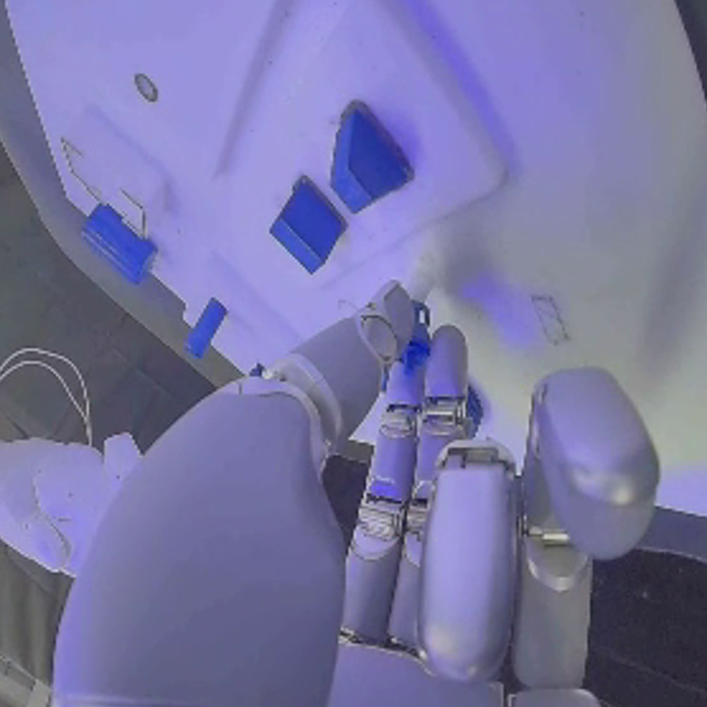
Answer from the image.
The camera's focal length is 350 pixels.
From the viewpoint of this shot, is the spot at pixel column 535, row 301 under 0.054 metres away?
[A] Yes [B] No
B
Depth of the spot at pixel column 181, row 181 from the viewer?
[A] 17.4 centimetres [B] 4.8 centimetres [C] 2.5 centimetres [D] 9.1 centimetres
A
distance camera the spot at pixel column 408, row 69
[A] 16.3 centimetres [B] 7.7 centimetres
B
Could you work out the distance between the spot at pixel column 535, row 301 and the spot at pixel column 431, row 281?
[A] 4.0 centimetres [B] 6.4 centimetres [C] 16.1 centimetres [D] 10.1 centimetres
A
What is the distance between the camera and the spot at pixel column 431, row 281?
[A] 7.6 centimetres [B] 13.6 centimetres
B
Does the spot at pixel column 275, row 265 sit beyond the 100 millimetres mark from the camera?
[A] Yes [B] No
A
